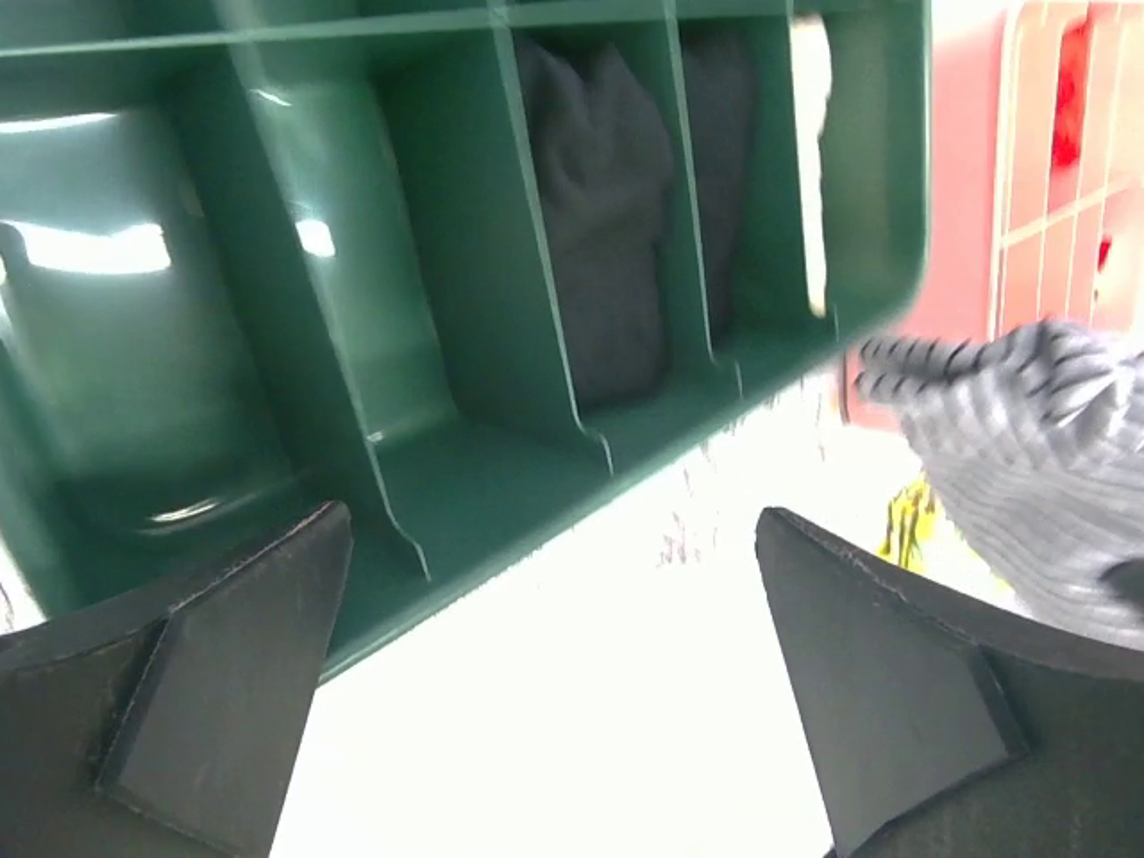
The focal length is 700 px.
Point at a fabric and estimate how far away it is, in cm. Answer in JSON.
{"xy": [597, 134], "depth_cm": 19.2}
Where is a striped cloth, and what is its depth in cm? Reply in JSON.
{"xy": [1023, 424], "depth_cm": 16.0}
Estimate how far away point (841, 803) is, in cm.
10.7
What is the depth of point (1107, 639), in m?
0.200
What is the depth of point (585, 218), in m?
0.194
